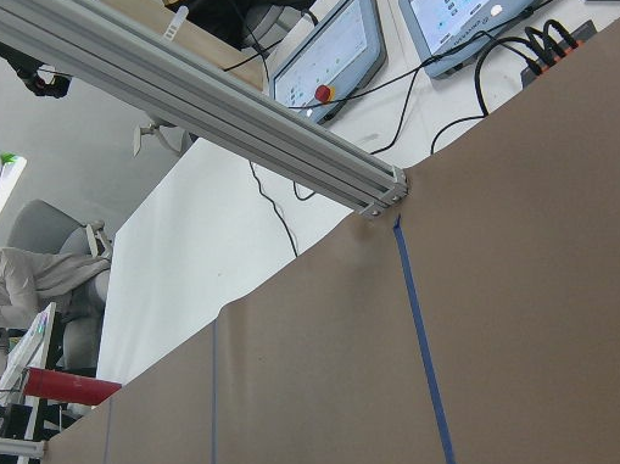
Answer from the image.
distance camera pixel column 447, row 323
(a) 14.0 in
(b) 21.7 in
(b)
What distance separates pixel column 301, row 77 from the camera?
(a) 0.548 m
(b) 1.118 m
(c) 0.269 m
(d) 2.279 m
(b)
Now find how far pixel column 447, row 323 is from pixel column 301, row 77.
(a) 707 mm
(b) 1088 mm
(a)
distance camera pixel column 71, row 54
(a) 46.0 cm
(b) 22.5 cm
(a)
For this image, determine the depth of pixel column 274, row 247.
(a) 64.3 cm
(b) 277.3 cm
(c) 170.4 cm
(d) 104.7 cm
(d)
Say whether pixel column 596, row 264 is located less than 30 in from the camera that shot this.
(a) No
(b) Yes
(b)
